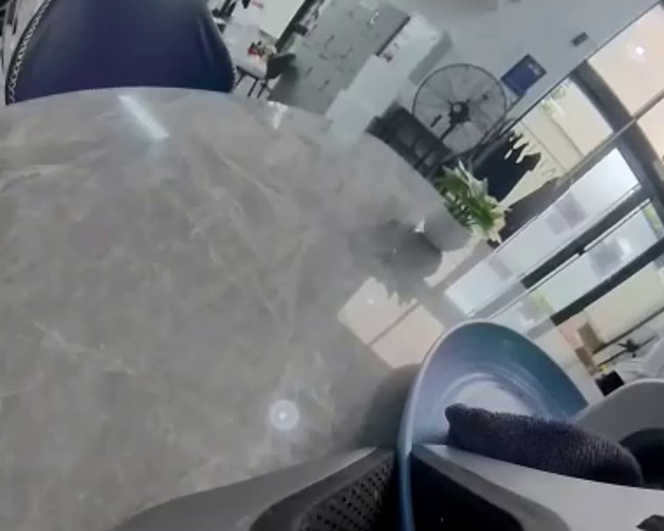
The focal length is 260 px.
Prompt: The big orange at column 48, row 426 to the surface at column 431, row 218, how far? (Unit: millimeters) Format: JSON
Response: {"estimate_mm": null}

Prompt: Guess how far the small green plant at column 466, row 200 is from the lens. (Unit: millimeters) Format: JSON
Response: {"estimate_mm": 265}

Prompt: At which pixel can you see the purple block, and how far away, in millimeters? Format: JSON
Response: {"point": null, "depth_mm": null}

